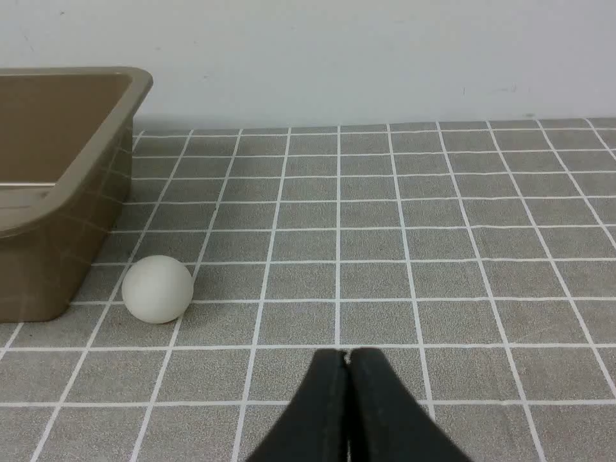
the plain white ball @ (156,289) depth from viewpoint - 13 inches.
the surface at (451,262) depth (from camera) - 16 inches.
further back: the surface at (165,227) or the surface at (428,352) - The surface at (165,227).
